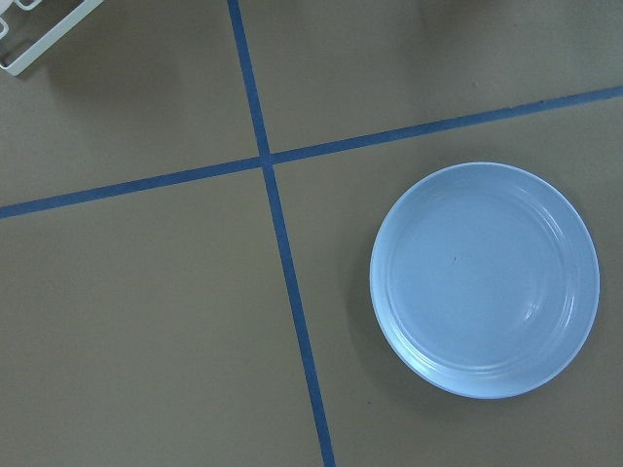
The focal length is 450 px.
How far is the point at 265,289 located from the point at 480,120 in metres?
0.251

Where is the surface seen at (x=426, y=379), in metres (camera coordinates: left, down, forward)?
(-0.097, 0.122, 0.384)

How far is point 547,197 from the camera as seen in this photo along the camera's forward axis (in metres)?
0.399

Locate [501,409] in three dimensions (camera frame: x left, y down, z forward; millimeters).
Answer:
(-167, 152, 398)

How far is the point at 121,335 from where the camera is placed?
385mm

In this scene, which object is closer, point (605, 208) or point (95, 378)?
point (95, 378)

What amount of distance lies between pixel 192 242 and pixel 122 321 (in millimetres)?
89

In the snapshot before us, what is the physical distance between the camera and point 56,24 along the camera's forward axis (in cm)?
39.4

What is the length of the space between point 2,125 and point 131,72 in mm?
121

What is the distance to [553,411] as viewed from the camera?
1.314 ft

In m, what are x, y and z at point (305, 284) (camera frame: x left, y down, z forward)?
(0.006, 0.042, 0.397)

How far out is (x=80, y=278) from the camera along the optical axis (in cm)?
38.7

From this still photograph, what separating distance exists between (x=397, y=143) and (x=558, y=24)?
197mm

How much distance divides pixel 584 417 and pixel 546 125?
267 millimetres

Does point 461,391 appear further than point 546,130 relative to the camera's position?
No

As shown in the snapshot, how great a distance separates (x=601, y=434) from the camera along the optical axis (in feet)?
1.315

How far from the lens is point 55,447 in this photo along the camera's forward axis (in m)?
0.374

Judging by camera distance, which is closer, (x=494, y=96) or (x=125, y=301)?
(x=125, y=301)

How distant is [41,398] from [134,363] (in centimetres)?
8.2

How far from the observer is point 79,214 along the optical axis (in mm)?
391

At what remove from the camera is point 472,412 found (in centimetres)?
39.7
